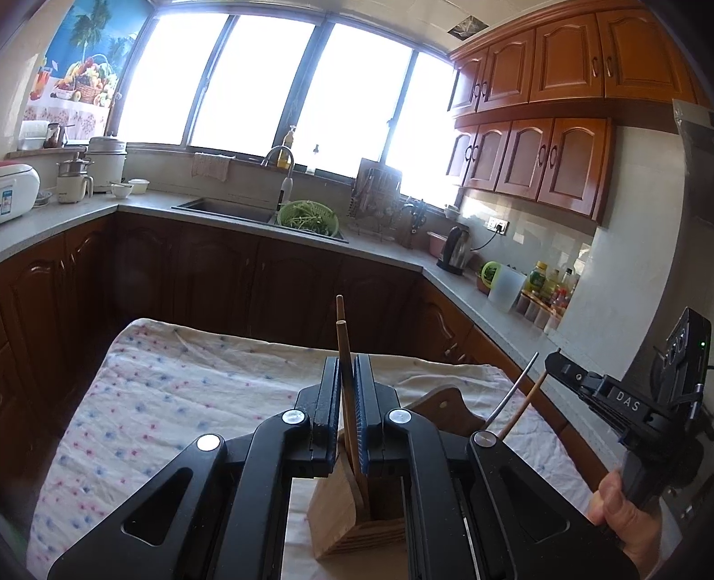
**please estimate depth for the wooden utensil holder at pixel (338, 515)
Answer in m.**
0.144 m

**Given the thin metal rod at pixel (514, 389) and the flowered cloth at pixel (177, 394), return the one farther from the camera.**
the flowered cloth

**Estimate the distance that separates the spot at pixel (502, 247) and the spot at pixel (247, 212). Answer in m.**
1.433 m

